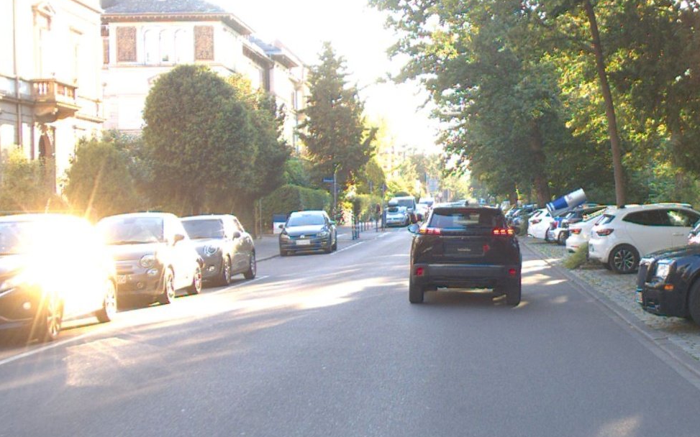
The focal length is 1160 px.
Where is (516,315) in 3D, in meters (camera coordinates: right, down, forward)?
(2.24, 1.25, 15.60)

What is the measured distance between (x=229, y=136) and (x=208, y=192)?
23.7 ft

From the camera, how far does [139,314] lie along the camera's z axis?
55.4ft

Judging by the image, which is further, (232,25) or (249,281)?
(232,25)

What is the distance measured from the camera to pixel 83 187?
38133 mm

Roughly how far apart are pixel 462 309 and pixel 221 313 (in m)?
3.34

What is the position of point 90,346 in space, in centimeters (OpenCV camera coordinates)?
(-272, 128, 1272)

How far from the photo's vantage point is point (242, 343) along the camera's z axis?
12.1 m

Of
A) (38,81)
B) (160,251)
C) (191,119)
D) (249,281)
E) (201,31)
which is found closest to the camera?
(160,251)

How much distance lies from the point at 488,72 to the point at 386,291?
35736 mm

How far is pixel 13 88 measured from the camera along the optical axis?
45.1 m

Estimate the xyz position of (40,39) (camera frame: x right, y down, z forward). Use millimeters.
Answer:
(-12006, -6719, 47230)

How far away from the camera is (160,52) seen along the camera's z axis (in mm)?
77878

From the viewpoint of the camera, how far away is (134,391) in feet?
29.5

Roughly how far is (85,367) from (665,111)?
2102 cm

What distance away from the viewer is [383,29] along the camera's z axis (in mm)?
57140

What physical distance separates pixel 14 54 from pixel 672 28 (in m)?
26.7

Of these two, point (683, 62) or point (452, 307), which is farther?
point (683, 62)

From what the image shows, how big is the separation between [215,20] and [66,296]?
63.9 m

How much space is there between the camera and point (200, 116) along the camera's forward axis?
43.9m

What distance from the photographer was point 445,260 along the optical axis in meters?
17.2

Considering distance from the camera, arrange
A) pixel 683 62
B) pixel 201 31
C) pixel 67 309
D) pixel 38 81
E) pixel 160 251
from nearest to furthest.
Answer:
pixel 67 309 < pixel 160 251 < pixel 683 62 < pixel 38 81 < pixel 201 31

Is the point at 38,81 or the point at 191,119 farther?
the point at 38,81
